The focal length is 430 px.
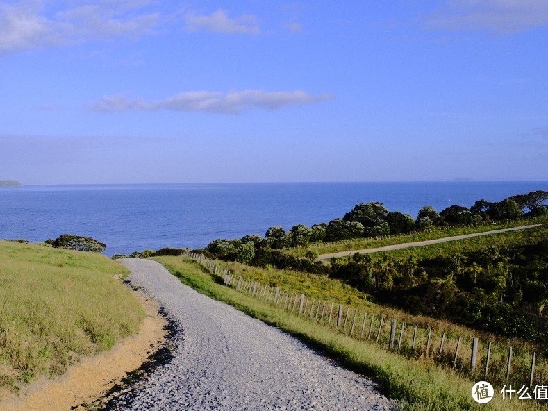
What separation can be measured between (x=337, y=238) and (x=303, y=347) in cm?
6136

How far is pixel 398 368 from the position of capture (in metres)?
11.3

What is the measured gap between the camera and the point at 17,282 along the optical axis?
17.8 meters

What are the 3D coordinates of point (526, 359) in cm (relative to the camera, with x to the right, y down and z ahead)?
(1129, 693, 1893)

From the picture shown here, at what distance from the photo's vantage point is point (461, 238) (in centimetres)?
6433

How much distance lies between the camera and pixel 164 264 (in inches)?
1657

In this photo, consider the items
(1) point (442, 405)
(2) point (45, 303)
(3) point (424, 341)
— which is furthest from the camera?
(3) point (424, 341)

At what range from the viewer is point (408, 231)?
77586 mm

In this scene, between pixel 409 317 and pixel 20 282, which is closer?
pixel 20 282

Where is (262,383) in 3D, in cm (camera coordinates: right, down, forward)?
(-28, 431, 1032)

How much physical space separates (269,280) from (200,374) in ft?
89.4

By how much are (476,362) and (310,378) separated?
779 cm

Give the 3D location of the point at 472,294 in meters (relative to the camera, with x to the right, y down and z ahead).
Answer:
(18.23, 8.15, 38.87)

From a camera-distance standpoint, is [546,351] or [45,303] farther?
[546,351]

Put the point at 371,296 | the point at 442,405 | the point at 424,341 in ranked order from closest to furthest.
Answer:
1. the point at 442,405
2. the point at 424,341
3. the point at 371,296

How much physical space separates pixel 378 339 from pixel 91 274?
1775 cm

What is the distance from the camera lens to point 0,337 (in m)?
10.4

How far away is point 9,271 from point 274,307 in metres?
13.5

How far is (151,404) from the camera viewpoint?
359 inches

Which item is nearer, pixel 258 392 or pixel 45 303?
pixel 258 392

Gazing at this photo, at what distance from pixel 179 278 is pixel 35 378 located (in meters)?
24.6

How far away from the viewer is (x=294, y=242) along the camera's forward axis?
234 ft

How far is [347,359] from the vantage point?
12571mm
